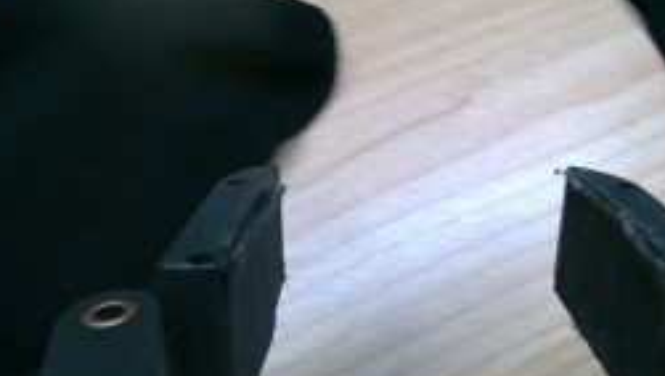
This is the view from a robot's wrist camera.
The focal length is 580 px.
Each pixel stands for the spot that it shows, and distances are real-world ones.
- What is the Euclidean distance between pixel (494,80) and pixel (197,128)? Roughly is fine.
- 89 mm
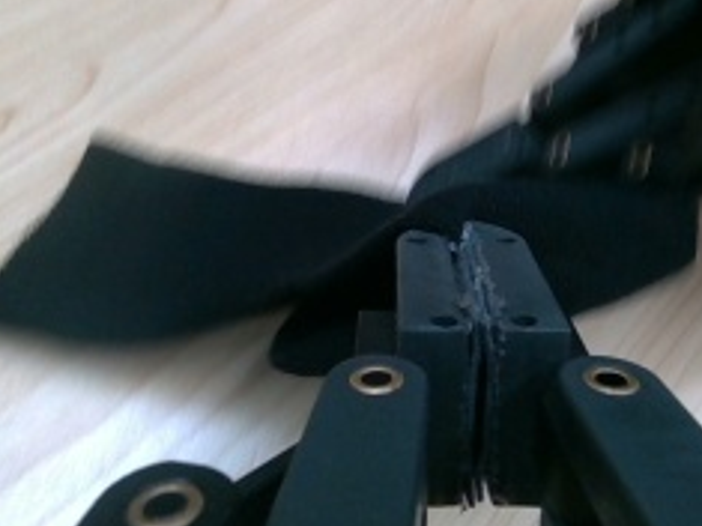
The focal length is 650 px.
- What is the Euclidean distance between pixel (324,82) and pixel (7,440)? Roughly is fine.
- 156 mm
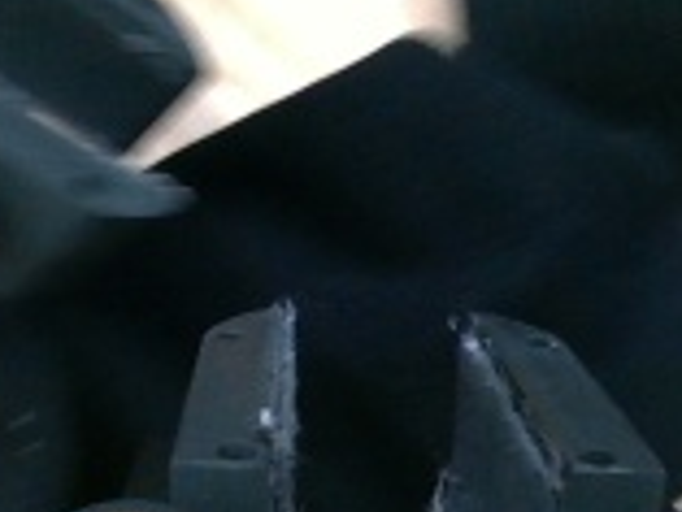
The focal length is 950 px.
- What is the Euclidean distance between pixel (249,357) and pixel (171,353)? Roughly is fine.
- 64 mm
